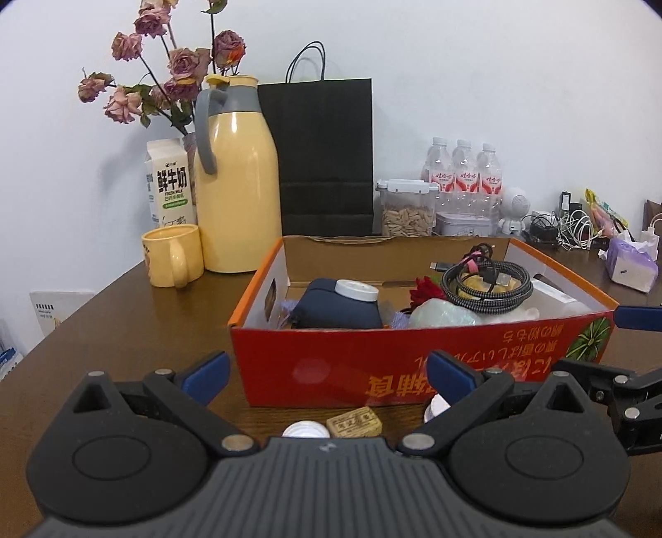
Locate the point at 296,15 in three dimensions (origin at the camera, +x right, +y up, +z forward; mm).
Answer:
(-74, 595, 515)

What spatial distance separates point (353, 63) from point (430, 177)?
1.026ft

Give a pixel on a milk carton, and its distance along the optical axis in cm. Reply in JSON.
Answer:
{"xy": [169, 186], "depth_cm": 49.6}

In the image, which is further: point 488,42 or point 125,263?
point 125,263

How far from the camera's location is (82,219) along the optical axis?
683mm

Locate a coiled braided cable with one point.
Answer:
(486, 286)

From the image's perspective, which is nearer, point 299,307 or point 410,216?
point 299,307

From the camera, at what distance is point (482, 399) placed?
0.075 m

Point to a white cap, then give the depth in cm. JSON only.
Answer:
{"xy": [357, 291], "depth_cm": 27.0}

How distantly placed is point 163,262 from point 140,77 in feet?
1.834

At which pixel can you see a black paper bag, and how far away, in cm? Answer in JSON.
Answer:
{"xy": [327, 153], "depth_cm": 54.4}

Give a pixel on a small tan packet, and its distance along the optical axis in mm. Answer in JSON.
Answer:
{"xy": [353, 421], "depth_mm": 185}

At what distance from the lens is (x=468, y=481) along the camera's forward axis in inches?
1.74

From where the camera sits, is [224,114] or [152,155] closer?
[224,114]

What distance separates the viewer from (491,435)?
5.6 cm

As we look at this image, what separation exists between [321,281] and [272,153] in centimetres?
25.4

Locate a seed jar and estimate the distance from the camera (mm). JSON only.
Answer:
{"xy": [407, 213], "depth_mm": 561}

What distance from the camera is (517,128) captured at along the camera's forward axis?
606 mm

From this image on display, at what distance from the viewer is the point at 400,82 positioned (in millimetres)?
580

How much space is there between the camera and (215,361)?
0.123 meters

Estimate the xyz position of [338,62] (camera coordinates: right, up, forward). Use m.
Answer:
(0.021, 0.474, 0.565)

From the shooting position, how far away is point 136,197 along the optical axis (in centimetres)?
66.8

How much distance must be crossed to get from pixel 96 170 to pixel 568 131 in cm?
131.2
